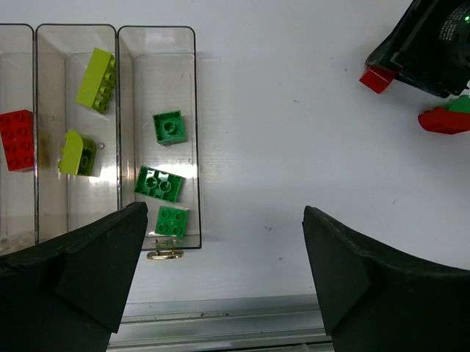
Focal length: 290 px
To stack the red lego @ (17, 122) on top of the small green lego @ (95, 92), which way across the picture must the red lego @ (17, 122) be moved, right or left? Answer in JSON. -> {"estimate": "right"}
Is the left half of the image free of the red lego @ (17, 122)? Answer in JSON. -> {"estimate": "no"}
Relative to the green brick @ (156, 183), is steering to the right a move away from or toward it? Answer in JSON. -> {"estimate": "away from"}
